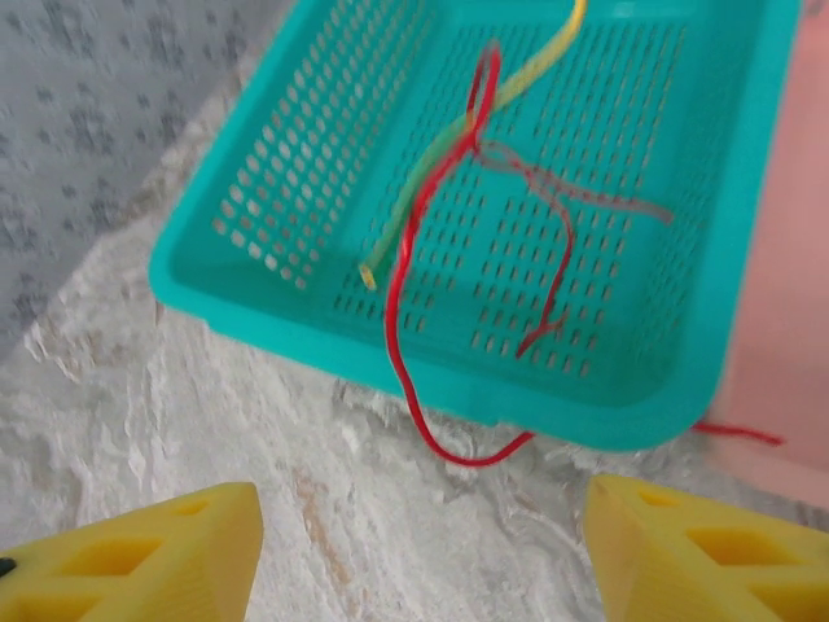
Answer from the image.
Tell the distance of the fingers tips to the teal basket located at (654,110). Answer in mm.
312 millimetres

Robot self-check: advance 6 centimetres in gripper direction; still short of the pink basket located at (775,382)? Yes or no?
Yes

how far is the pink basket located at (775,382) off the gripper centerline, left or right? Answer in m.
Right: 0.170 metres

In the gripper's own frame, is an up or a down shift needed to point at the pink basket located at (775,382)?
Down

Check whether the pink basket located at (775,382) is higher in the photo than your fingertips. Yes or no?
Yes

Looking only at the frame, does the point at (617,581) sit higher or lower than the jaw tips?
Lower

